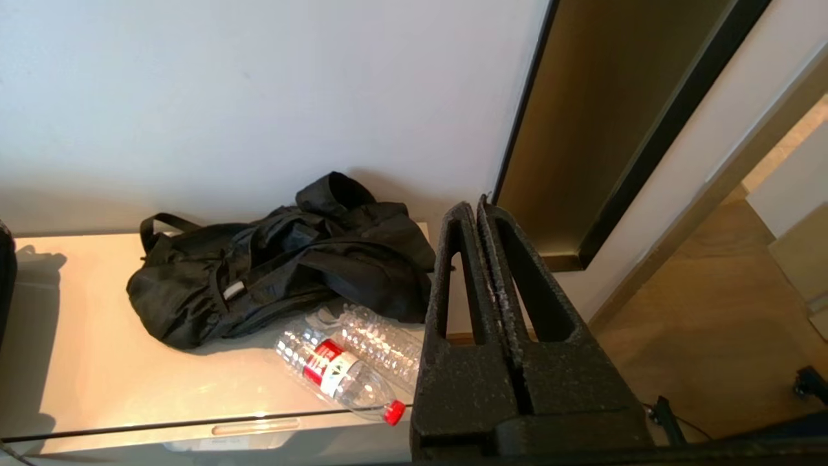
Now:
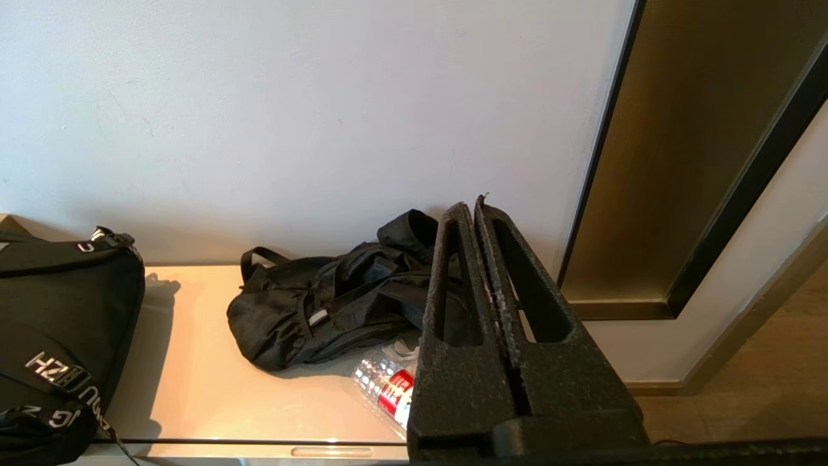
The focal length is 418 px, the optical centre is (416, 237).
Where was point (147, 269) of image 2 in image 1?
[20, 241]
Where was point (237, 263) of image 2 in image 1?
[135, 231]
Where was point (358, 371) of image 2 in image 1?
[281, 343]
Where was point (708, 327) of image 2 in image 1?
[611, 276]
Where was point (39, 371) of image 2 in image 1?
out of view
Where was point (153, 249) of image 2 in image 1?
[27, 218]
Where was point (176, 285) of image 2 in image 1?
[60, 258]
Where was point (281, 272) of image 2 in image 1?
[189, 240]
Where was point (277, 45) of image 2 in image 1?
out of view
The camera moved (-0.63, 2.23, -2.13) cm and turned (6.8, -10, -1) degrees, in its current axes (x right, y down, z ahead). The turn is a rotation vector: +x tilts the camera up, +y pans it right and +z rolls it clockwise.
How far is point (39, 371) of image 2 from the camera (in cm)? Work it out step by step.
Same point in image 1: out of view, so can't triangulate
Estimated depth: about 52.1 cm
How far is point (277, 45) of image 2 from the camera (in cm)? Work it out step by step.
Same point in image 1: out of view, so can't triangulate
Estimated depth: about 53.1 cm
